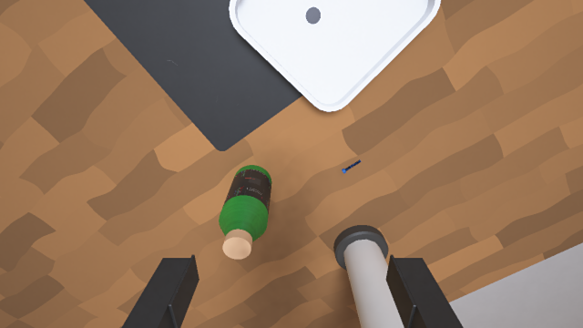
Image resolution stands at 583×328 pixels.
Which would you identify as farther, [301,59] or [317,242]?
[317,242]

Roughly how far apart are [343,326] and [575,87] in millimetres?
555

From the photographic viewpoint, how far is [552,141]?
406 millimetres

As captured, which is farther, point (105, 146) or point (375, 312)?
point (105, 146)

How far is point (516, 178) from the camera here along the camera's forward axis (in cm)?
43.0

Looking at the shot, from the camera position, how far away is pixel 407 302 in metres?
0.08

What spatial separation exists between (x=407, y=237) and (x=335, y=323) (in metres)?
0.25

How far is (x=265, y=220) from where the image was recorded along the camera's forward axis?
1.077 ft

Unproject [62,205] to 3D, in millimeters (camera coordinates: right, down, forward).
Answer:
(-365, 66, 439)

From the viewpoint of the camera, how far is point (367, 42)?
1.127 ft

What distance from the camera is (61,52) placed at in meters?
0.35

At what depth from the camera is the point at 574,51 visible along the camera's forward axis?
0.35 m

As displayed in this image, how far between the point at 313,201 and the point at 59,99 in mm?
385

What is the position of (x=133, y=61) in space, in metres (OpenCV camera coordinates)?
(-0.202, -0.131, 0.352)

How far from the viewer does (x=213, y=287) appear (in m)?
0.52

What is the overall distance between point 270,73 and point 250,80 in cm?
2.7

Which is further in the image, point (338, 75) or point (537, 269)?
point (537, 269)

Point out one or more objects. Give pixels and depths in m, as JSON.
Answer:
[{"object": "bottle", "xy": [245, 210], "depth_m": 0.314}, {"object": "tray", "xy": [332, 41], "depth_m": 0.342}, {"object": "coin", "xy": [312, 15], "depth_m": 0.329}, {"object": "bolt", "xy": [344, 170], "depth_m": 0.412}]
